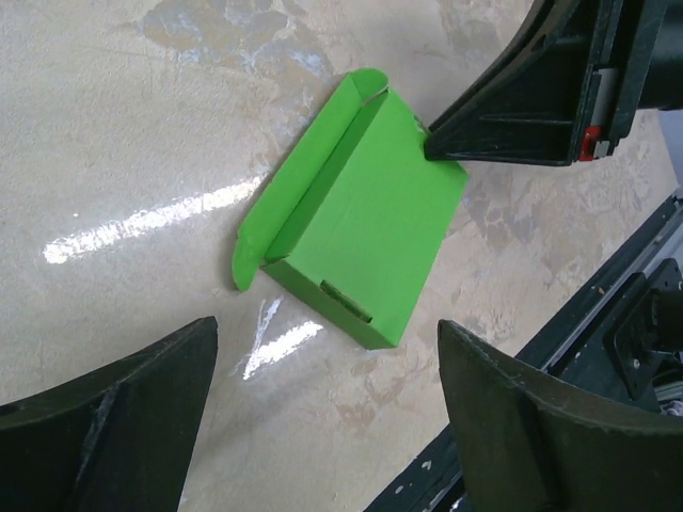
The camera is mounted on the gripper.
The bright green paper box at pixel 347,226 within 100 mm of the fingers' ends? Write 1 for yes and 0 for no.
1

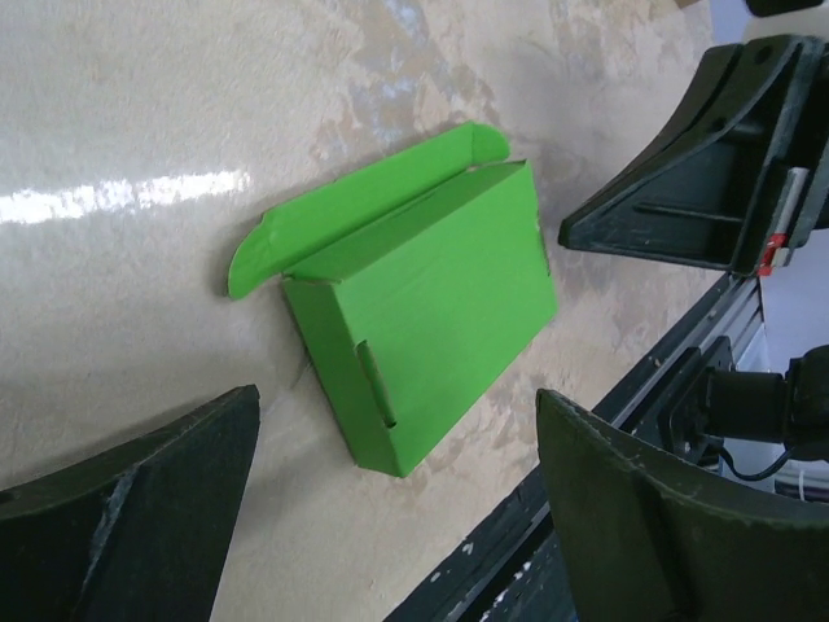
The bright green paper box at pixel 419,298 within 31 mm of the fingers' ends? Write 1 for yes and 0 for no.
0

